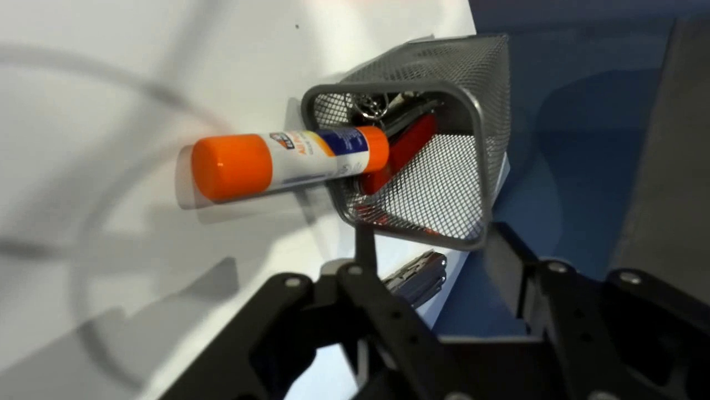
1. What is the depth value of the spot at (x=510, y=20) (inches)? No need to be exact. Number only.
27
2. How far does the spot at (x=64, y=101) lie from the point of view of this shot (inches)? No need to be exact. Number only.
6
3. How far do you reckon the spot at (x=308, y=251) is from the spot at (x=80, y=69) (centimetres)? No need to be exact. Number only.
15
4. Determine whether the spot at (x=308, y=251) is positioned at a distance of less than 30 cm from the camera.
yes
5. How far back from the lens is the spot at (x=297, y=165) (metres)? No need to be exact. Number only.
0.18
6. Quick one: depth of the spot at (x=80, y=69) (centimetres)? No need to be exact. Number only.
14
